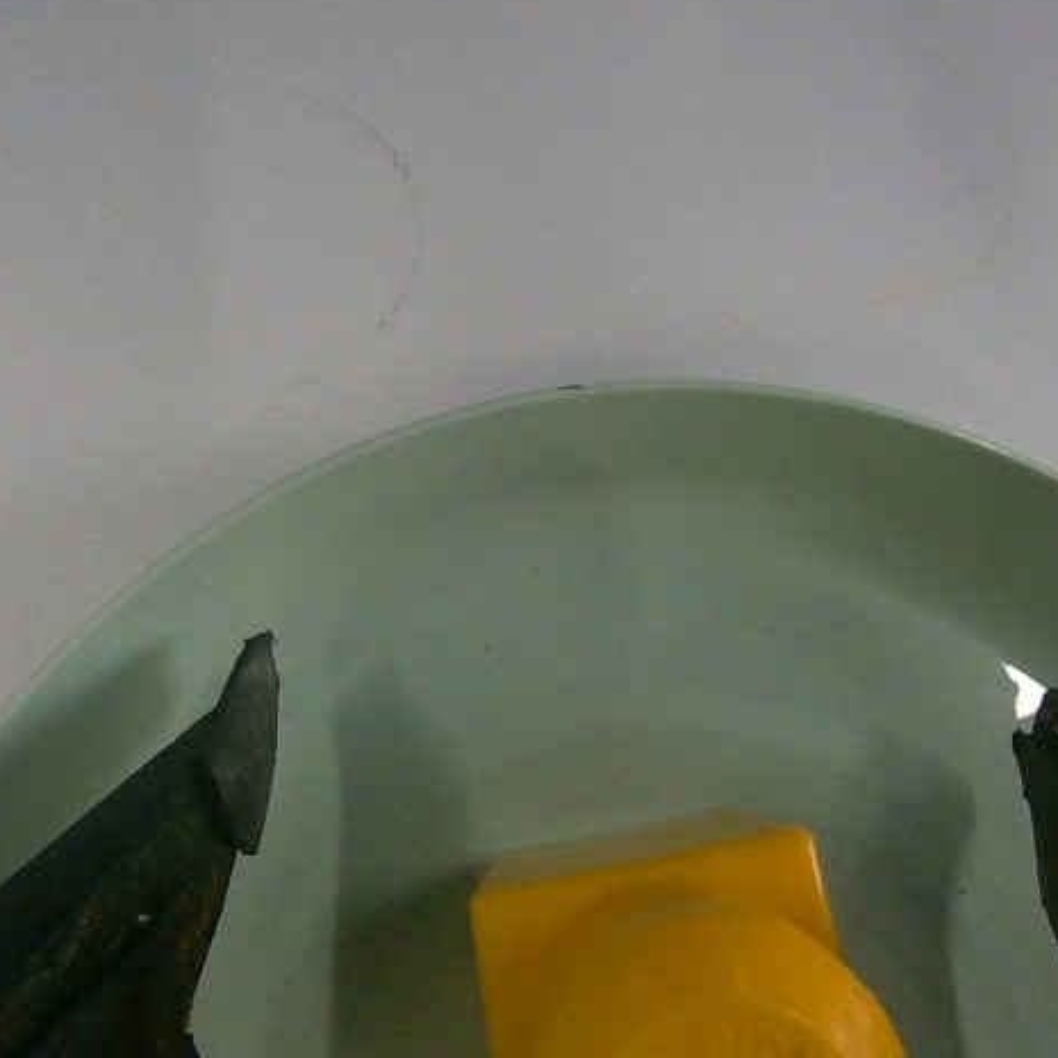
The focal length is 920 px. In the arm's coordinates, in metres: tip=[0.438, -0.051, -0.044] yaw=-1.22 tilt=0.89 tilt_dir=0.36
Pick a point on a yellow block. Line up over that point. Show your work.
Yellow block: at (665, 947)
Spot straight below the gripper: (628, 756)
Gap right in the picture ≈ 0.001 m
Gap up in the picture ≈ -0.020 m
Picture right, in the arm's axes = (cos(yaw), sin(yaw)) = (cos(-1.22), sin(-1.22)) = (0.344, -0.939)
Picture up, in the arm's axes = (-sin(yaw), cos(yaw)) = (0.939, 0.344)
Move = gap right × picture right + gap up × picture up = 0.001 × (0.344, -0.939) + (-0.020) × (0.939, 0.344) = (-0.018, -0.008) m
Target = tip + move = (0.438, -0.051) + (-0.018, -0.008) = (0.420, -0.059) m
Distance to move = √((-0.018)² + (-0.008)²) = 0.01970 m
Lined up before moving (within 0.02 m)? 0.01970 < 0.02, so yes
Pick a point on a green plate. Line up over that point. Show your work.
Green plate: at (608, 538)
Spot straight below the gripper: (628, 756)
Gap right in the picture ≈ -0.001 m
Gap up in the picture ≈ 0.027 m
Picture right, in the arm's axes = (cos(yaw), sin(yaw)) = (cos(-1.22), sin(-1.22)) = (0.344, -0.939)
Picture up, in the arm's axes = (-sin(yaw), cos(yaw)) = (0.939, 0.344)
Move = gap right × picture right + gap up × picture up = -0.001 × (0.344, -0.939) + 0.027 × (0.939, 0.344) = (0.025, 0.010) m
Target = tip + move = (0.438, -0.051) + (0.025, 0.010) = (0.463, -0.041) m
Distance to move = √(0.025² + 0.010²) = 0.027 m
Lined up before moving (within 0.02 m)? 0.027 ≥ 0.02, so no
